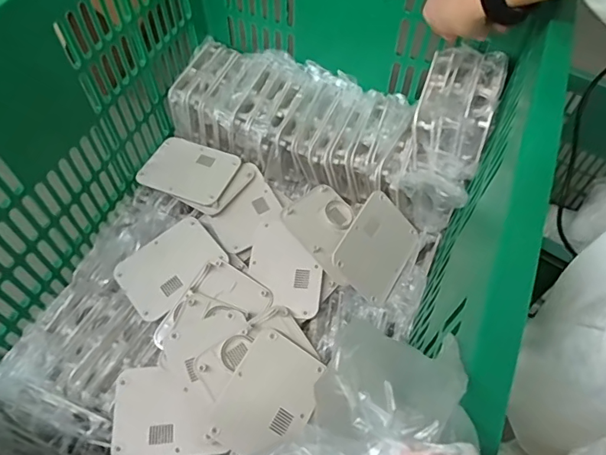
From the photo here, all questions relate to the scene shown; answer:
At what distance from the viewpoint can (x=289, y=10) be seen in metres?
0.629

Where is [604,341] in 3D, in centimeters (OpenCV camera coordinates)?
(16.9, 6.4, 26.2)

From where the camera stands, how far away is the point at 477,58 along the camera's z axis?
0.560 m

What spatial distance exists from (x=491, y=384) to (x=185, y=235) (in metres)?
0.459

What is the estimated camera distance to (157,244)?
1.993 ft

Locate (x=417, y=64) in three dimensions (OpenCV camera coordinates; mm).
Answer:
(150, -214, 612)

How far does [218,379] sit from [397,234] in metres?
0.287

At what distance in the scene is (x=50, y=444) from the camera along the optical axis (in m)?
0.491

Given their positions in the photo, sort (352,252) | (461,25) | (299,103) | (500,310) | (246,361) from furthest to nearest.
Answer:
(299,103), (352,252), (246,361), (461,25), (500,310)

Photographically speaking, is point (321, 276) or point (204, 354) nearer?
point (204, 354)

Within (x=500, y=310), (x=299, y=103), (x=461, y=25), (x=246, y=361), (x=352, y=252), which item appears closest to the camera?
(x=500, y=310)

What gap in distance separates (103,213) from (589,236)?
3.365 feet

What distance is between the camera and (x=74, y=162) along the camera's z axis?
1.766ft

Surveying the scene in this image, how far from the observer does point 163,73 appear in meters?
0.652

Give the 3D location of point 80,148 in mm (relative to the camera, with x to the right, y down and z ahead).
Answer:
(-258, -91, 539)

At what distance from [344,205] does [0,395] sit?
457 millimetres

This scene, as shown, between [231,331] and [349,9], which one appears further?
[349,9]

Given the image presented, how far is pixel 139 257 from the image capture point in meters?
0.599

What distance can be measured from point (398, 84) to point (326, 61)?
108 mm

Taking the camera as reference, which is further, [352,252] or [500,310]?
[352,252]

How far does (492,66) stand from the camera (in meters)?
0.537

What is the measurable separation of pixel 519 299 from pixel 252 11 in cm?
55.9

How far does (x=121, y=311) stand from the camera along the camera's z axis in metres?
0.582
